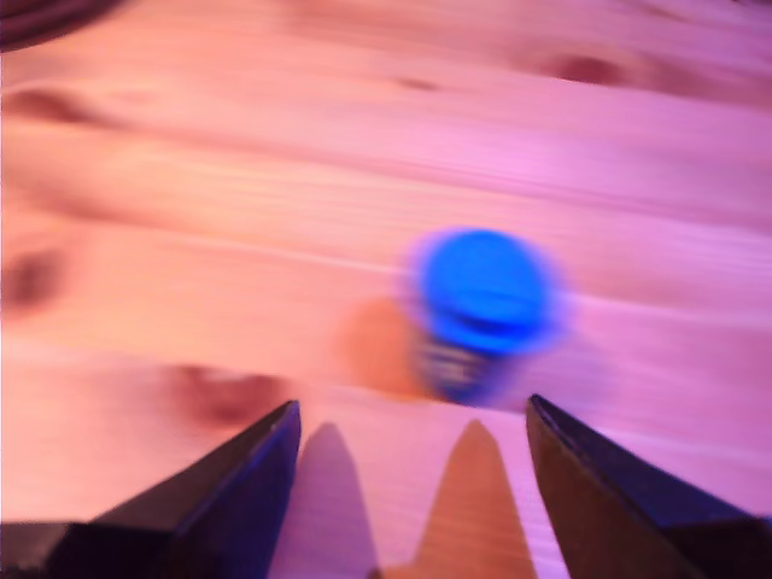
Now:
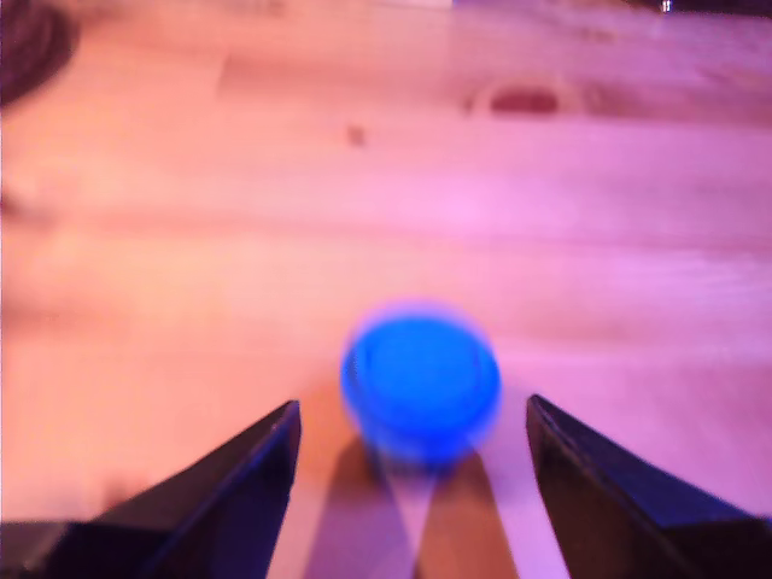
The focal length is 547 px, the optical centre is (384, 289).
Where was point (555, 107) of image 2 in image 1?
[621, 77]
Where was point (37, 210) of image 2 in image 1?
[110, 120]
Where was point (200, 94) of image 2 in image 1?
[270, 31]
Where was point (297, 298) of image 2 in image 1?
[355, 226]
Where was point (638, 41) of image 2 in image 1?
[709, 25]
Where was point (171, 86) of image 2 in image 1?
[242, 21]
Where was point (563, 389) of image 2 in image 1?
[613, 336]
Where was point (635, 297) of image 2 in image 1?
[690, 261]
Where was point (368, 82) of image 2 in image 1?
[435, 36]
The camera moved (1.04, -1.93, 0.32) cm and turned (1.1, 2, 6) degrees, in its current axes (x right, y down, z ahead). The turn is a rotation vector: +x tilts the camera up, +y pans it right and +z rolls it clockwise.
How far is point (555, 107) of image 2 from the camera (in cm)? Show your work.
Match in image 1: (621, 77)
Lens distortion: small
With the camera's turn undone = (621, 77) rotated by (-1.1, -2, -6) degrees = (575, 70)
Disparity in y = 70 − 107 = -37 px
Pixels from centre = 70 − 289 = -219 px
Depth = (focal length × move down − pixels from centre × move ahead) ÷ disparity = (547 × (-1.93) − (-219) × 0.32) ÷ (-37) = (-1055.71 − (-70.08)) ÷ (-37) = -985.63 ÷ (-37) = 26.6 cm
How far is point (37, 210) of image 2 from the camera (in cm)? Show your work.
Match in image 1: (110, 120)
Lens distortion: small
With the camera's turn undone = (110, 120) rotated by (-1.1, -2, -6) degrees = (71, 159)
Disparity in y = 159 − 210 = -51 px
Pixels from centre = 159 − 289 = -130 px
Depth = (focal length × move down − pixels from centre × move ahead) ÷ disparity = (547 × (-1.93) − (-130) × 0.32) ÷ (-51) = (-1055.71 − (-41.6)) ÷ (-51) = -1014.11 ÷ (-51) = 19.9 cm
